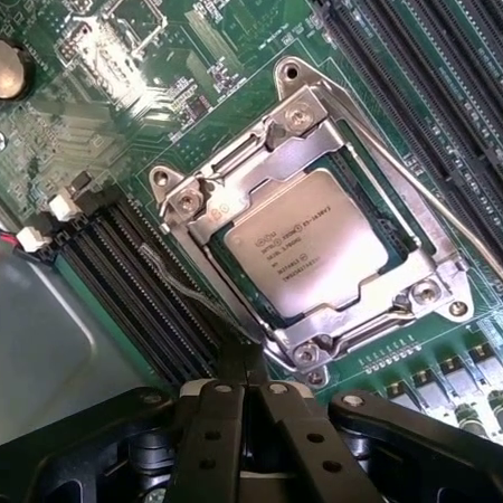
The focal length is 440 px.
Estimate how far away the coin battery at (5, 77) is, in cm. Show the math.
Real span ≈ 2.1 cm
Opposite edges: (5, 38), (5, 100)
Apparent span = 100 - 38 = 62 px
Distance = focal length · real span / apparent span = 440 · 2.1 / 62 = 14.9 cm
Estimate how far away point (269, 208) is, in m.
0.145
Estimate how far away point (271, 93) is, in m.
0.141
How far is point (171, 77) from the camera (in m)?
0.148
